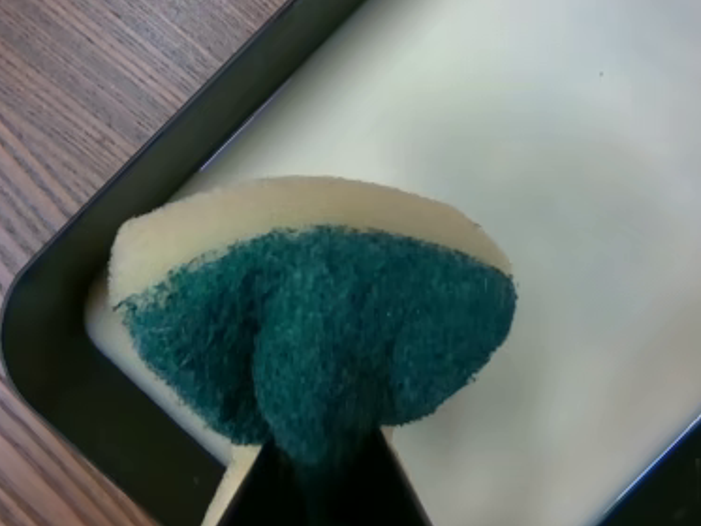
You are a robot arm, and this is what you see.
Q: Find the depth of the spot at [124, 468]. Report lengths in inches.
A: About 6.3 inches
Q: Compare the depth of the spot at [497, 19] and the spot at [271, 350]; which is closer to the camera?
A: The spot at [271, 350]
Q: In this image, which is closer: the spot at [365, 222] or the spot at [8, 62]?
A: The spot at [365, 222]
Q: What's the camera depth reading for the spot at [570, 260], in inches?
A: About 7.7 inches
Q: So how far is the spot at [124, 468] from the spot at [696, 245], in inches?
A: About 7.2 inches
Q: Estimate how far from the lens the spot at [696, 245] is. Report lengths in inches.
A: About 7.8 inches
